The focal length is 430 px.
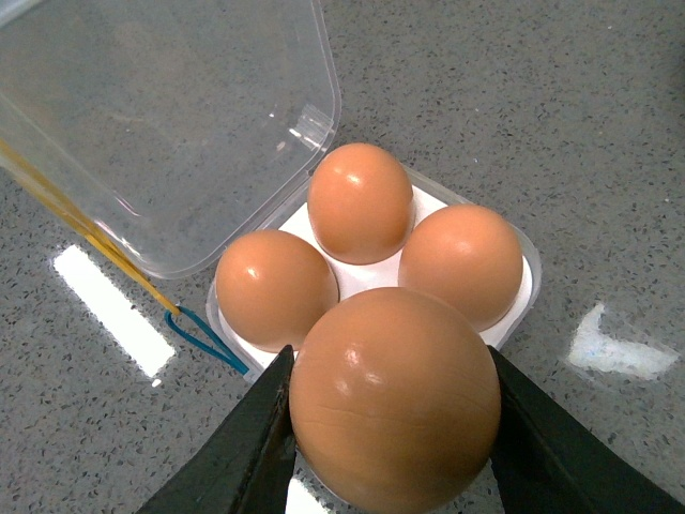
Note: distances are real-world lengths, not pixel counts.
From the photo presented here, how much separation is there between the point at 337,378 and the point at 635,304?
5.87 inches

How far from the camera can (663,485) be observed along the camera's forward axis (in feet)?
0.451

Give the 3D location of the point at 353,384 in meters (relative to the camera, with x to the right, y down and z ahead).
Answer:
(0.002, 0.020, 0.070)

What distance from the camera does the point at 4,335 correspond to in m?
0.208

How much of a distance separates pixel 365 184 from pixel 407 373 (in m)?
0.079

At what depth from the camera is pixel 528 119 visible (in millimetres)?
217

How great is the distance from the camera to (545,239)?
0.607ft

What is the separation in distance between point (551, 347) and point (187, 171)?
209mm

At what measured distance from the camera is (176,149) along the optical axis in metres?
0.259

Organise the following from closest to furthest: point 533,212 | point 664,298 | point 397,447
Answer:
point 397,447 < point 664,298 < point 533,212

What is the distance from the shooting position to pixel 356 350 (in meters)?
0.072

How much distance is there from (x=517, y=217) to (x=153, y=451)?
0.182 meters

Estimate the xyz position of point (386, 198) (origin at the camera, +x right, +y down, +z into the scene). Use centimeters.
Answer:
(1.4, -2.1, 13.7)

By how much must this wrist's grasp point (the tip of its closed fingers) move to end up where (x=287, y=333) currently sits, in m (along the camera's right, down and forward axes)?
(-0.026, 0.000, 0.035)

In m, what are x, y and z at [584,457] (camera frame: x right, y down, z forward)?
(0.038, 0.030, 0.066)

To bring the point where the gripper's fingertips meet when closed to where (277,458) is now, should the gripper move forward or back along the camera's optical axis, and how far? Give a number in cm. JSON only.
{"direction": "back", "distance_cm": 2.1}

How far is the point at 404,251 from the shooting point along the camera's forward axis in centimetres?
14.0

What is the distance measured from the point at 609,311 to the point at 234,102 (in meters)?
0.234

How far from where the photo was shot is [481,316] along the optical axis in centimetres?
13.1

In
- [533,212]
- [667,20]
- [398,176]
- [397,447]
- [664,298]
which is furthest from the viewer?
[667,20]

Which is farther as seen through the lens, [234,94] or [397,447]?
[234,94]

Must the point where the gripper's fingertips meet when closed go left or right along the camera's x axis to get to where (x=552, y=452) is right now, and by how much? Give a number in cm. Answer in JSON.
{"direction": "right", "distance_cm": 2.5}

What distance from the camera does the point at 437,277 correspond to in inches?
5.07

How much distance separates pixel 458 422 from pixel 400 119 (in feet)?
0.636

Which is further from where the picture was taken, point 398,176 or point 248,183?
point 248,183

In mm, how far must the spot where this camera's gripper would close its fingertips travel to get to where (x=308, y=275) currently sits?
44

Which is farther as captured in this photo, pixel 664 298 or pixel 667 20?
pixel 667 20
